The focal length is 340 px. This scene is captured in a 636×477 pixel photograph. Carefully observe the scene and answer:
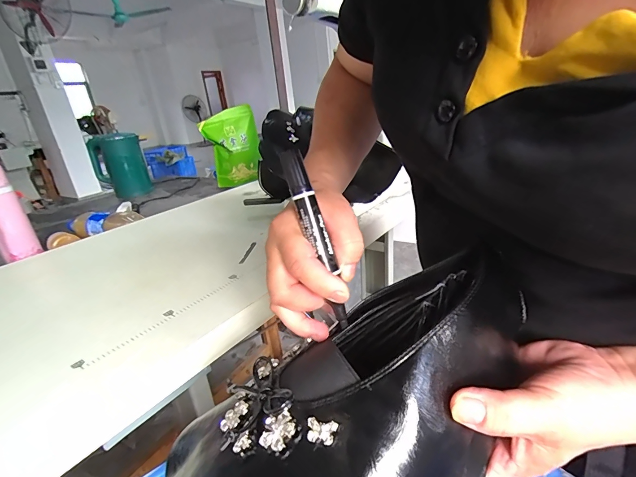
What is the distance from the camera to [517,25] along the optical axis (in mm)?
151

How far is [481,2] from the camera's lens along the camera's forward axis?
15.6 cm

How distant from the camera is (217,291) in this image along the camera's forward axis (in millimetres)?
455

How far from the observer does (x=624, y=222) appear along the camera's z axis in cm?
13.1

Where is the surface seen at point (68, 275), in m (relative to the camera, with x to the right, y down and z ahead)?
(-0.411, 0.060, 0.563)

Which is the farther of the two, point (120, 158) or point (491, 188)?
point (120, 158)

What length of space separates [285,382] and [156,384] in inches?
7.72

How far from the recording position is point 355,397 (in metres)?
0.183

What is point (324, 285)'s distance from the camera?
0.234m

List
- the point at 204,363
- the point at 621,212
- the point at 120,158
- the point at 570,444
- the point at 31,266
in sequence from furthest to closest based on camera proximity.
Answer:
the point at 120,158 > the point at 31,266 > the point at 204,363 > the point at 570,444 > the point at 621,212

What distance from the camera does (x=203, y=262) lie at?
0.548m

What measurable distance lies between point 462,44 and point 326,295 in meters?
0.165

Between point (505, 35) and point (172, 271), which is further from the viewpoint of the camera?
point (172, 271)

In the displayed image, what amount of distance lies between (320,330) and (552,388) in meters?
0.145

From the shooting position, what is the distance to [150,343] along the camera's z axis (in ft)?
1.251

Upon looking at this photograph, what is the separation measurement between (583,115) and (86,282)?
24.64 inches

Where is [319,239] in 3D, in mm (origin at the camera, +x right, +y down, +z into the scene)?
(1, 1, 244)

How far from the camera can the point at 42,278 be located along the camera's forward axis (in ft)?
1.832

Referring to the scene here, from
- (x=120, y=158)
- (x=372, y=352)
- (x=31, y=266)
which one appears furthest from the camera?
(x=120, y=158)

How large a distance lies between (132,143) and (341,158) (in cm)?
123.5

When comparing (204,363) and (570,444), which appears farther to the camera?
(204,363)

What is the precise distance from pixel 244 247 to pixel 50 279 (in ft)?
1.032

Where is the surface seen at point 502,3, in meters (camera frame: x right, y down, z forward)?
(0.082, -0.105, 0.152)
